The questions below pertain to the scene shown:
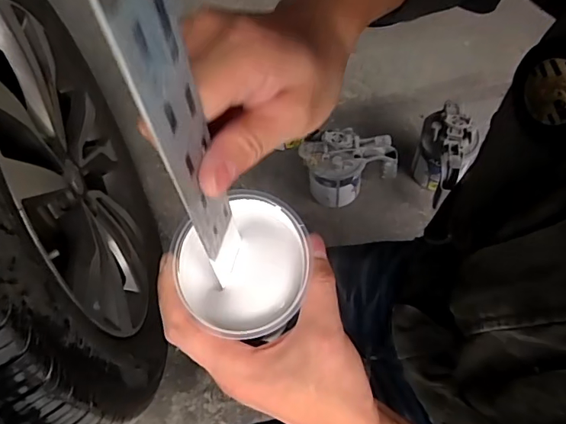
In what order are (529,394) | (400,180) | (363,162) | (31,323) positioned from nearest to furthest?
(529,394), (31,323), (363,162), (400,180)

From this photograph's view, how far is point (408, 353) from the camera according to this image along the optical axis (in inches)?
19.86

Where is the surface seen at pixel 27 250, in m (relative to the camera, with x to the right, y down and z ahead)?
(-0.232, 0.035, 0.429)

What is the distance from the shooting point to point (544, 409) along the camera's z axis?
29.8cm

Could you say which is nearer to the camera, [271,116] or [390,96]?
[271,116]

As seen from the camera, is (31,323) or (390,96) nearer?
(31,323)

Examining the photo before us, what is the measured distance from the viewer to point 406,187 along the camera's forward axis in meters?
1.014

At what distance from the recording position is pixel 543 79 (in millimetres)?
315

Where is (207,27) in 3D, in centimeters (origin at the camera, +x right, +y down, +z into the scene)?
(-3.2, -8.0, 20.4)

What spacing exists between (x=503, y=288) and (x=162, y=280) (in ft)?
0.725

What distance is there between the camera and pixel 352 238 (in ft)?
3.151

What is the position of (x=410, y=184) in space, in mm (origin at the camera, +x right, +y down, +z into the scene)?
(272, -58, 1014)

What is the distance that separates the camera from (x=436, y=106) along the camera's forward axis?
42.88 inches

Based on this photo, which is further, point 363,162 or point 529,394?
point 363,162

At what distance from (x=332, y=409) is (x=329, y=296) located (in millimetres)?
60

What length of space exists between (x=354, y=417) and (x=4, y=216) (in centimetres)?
33.3

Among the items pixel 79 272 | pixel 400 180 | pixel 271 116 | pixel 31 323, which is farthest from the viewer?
pixel 400 180

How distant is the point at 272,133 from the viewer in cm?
21.5

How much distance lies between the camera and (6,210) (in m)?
0.411

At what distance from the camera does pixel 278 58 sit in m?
0.199

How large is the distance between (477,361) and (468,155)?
0.607 metres
